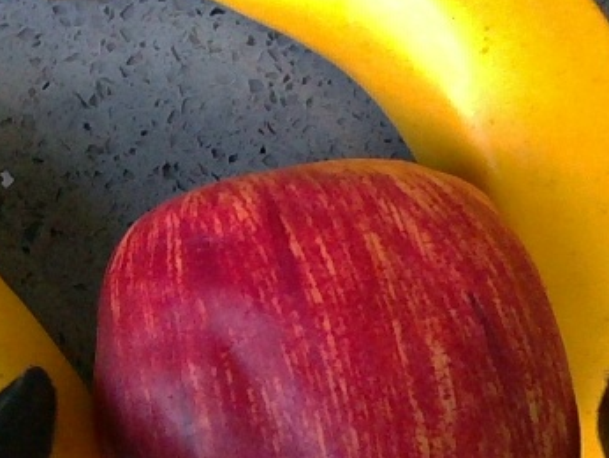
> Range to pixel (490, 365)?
about 3.3 inches
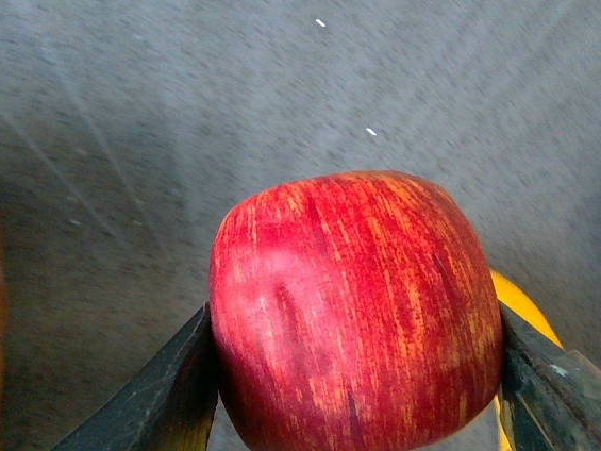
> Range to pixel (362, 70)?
about 11.6 inches
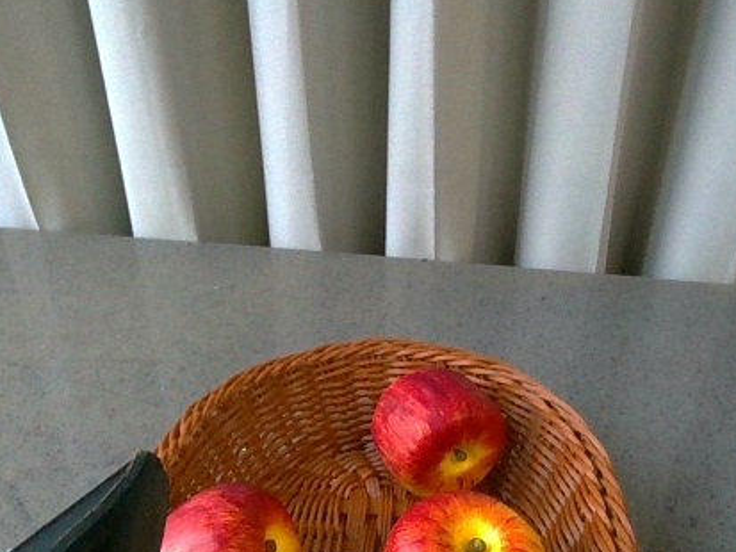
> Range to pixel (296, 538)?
about 12.4 inches
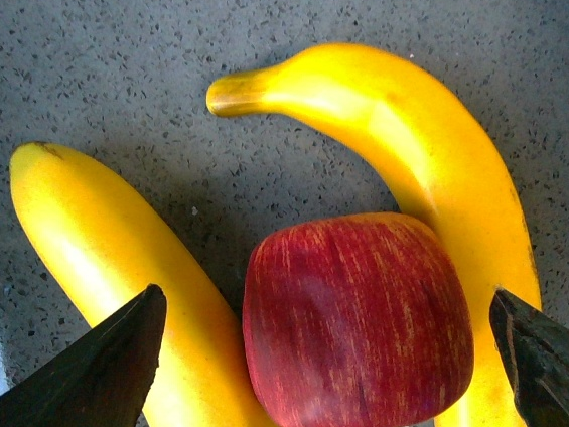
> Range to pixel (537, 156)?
about 7.2 inches
